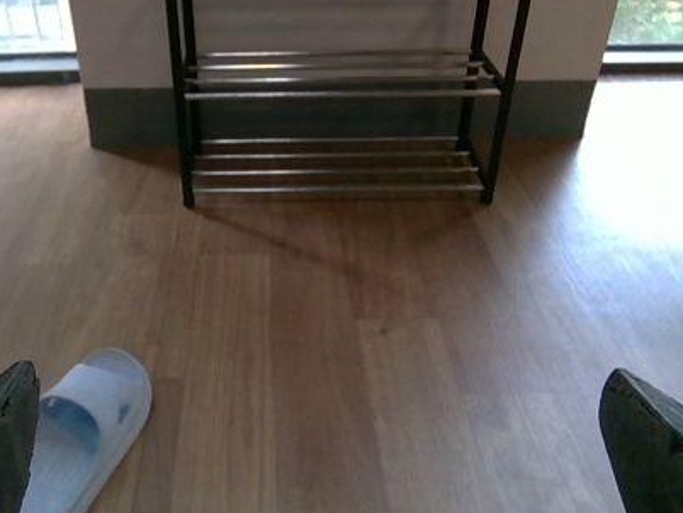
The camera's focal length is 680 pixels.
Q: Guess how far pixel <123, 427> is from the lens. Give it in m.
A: 0.67 meters
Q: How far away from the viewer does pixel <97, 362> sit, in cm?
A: 71 centimeters
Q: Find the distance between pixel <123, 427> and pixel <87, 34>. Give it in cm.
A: 75 centimeters
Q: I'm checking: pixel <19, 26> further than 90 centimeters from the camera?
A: Yes
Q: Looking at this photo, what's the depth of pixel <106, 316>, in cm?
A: 84 centimeters
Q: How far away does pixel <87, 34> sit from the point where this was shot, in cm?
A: 111 centimeters
